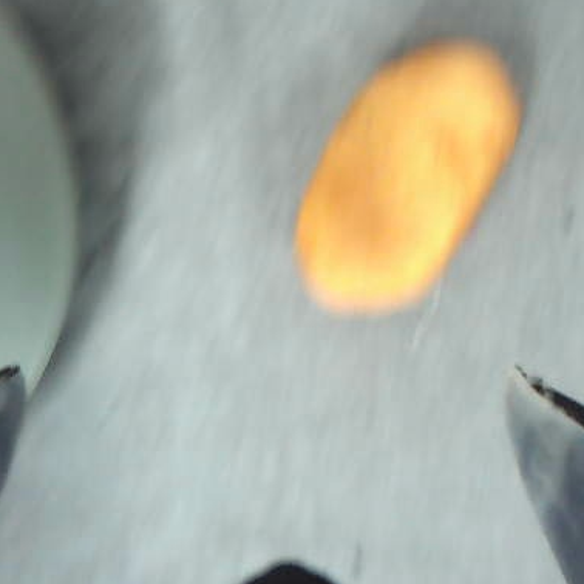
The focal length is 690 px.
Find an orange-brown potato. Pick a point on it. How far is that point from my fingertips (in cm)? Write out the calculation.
Where the fingertips would meet: at (278, 385), depth ≈ 13.4 cm
Orange-brown potato: at (416, 153), depth ≈ 21.3 cm
Ahead = object depth - fingertip depth = 21.3 - 13.4 = 7.9 cm
Right of the fingertips ≈ 4.2 cm
Down from the fingertips ≈ -5.6 cm
Distance = sqrt(ahead^2 + right^2 + down^2) = sqrt(7.9^2 + 4.2^2 + (-5.6)^2) = 10.6 cm
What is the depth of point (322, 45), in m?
0.28
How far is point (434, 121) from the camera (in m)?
0.21
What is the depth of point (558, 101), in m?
0.25
